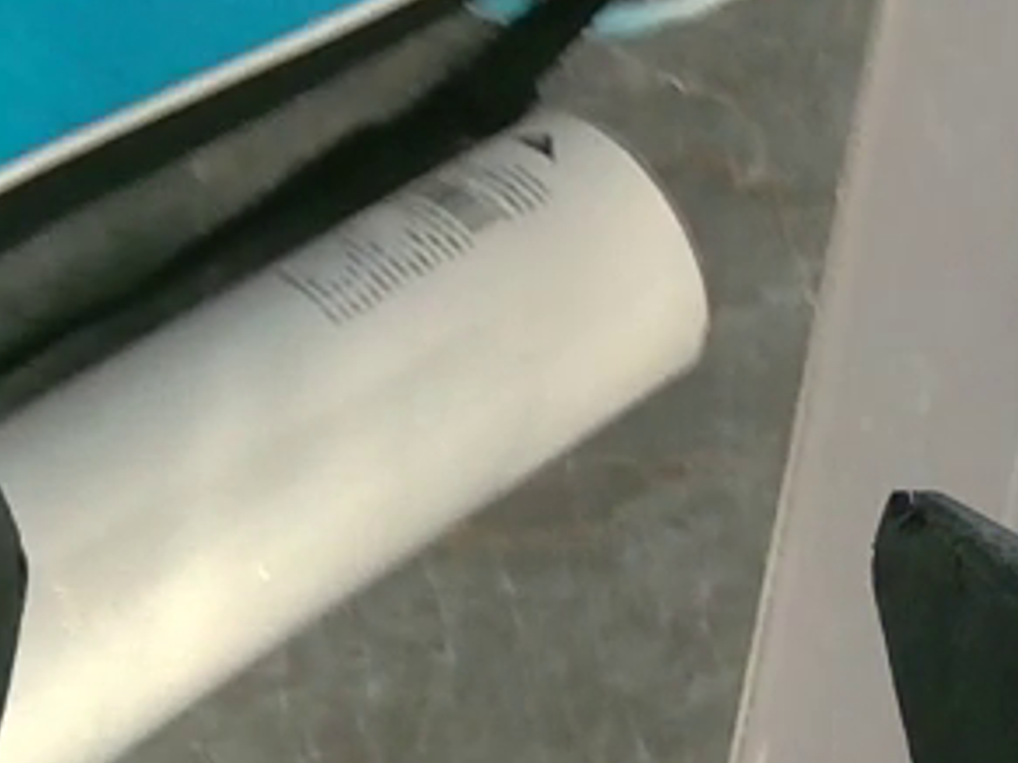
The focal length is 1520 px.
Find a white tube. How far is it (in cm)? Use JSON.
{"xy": [257, 460], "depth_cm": 27.7}
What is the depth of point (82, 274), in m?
0.315
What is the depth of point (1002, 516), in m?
0.408
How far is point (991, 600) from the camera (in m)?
0.118
